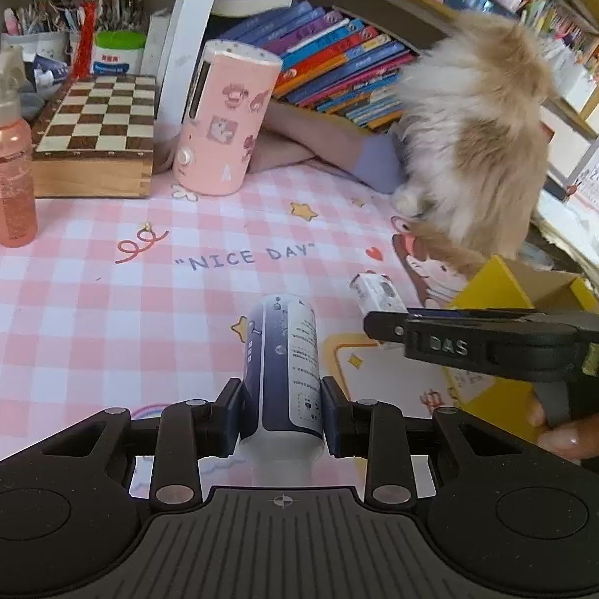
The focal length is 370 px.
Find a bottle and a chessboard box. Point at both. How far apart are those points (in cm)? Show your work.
Bottle: pixel (282, 443), depth ≈ 11.3 cm
Chessboard box: pixel (94, 168), depth ≈ 31.4 cm
Difference across the image ≈ 25.4 cm
Depth difference = 31.4 - 11.3 = 20.1 cm
Total distance = sqrt(difference across the image^2 + depth difference^2) = sqrt(25.4^2 + 20.1^2) = 32.4 cm
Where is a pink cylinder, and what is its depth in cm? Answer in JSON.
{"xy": [229, 98], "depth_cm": 32.0}
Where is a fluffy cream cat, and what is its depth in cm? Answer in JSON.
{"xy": [472, 96], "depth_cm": 37.9}
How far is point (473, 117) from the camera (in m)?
0.395
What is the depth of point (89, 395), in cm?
21.9
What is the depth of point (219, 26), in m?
0.462
